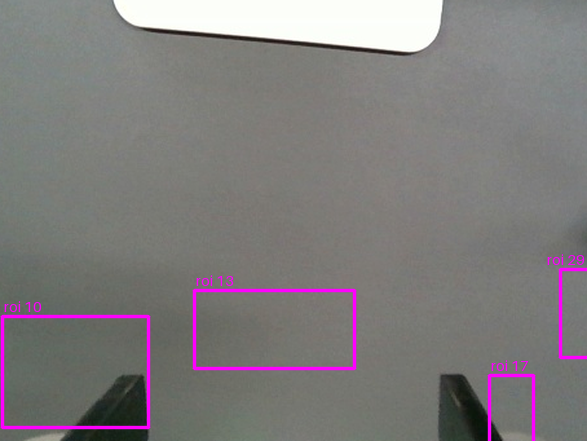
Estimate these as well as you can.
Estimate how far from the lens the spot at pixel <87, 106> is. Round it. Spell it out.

fifty-nine centimetres

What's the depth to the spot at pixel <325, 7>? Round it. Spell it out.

fifty-seven centimetres

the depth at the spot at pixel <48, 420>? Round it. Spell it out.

sixty-seven centimetres

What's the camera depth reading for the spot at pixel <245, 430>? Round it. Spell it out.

sixty-seven centimetres

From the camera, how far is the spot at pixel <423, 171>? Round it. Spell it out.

sixty centimetres

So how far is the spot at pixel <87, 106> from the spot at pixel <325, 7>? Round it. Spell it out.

thirty centimetres

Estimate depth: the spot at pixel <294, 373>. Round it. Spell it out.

sixty-six centimetres

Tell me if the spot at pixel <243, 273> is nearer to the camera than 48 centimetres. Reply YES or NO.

NO

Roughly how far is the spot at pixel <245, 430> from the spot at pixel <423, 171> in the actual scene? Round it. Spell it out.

forty-one centimetres

